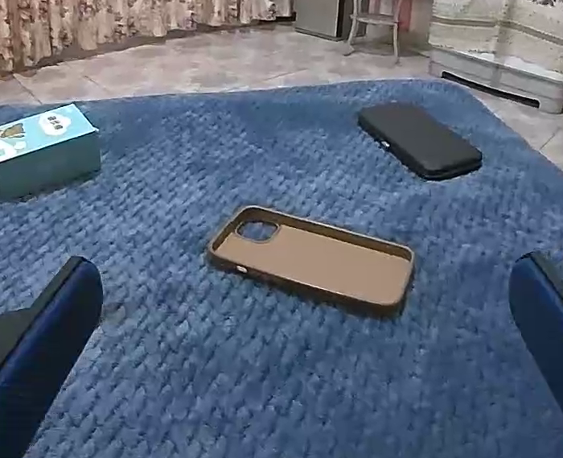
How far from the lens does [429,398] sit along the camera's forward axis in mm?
279

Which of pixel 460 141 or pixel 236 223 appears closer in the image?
pixel 236 223

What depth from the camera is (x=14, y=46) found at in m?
2.087

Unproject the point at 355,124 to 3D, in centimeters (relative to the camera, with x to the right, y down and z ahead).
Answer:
(8.8, -12.3, 57.8)

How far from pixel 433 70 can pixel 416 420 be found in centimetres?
238.4

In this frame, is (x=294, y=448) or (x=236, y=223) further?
(x=236, y=223)

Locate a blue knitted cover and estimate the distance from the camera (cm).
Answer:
[271, 414], 27.3 cm

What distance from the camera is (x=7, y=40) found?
6.675 feet

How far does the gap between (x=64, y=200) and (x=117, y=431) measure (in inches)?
9.70

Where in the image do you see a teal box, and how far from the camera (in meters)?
[42, 150], 0.425 meters

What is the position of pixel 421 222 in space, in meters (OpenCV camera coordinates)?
(0.121, -0.003, 0.421)

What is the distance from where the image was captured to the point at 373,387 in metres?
0.289

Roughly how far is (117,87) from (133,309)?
195.8 cm

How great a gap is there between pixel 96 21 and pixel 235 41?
83.6cm

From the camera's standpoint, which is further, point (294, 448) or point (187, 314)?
point (187, 314)

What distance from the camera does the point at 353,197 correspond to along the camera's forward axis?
0.458m

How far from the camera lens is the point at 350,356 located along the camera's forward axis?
0.309m

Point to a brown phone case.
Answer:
(311,259)

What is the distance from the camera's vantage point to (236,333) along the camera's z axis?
32.2 centimetres

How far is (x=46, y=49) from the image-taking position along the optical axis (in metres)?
2.223

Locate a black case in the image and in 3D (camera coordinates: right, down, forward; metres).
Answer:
(417, 141), at (0.149, -0.093, 0.524)
